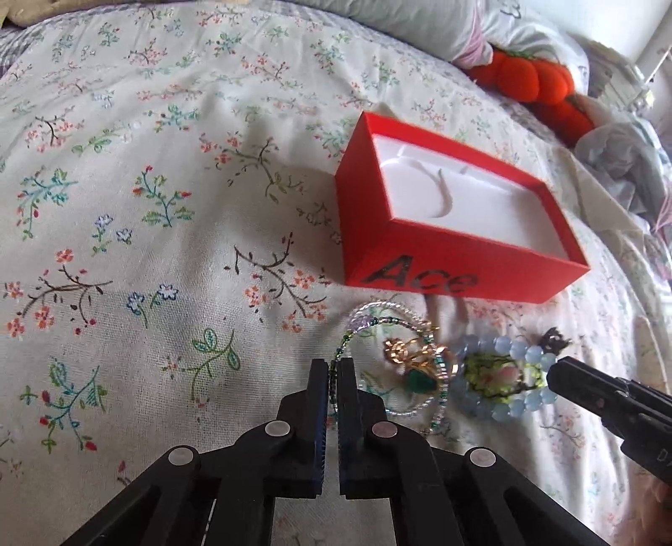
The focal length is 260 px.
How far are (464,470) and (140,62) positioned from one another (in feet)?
1.474

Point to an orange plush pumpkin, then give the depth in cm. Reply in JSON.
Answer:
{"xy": [529, 80], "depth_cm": 56.5}

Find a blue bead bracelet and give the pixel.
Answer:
(507,346)

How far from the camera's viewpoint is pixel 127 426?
0.294ft

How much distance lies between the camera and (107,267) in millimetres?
116

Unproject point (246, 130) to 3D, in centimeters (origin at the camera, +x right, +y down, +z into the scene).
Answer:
(-6.7, -11.2, 20.2)

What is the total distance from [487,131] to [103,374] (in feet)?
1.737

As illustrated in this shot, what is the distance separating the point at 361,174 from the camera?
0.534 ft

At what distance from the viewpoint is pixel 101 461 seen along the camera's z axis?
0.251 ft

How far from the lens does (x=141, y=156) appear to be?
6.12 inches

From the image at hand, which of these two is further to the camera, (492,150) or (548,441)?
(492,150)

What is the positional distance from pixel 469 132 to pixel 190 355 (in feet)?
1.491

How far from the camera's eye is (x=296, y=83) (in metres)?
0.305

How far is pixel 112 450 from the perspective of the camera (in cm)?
8.1

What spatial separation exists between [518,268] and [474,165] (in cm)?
9.0

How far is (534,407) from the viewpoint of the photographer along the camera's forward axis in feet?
0.468

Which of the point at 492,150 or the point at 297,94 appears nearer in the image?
the point at 297,94

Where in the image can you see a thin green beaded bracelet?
(341, 345)

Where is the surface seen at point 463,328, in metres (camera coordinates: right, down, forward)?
(0.080, 0.029, 0.184)

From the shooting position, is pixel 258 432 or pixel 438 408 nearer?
pixel 258 432

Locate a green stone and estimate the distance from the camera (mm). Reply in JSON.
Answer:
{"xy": [416, 377], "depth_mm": 148}

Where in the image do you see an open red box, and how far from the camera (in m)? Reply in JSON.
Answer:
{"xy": [420, 269], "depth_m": 0.160}
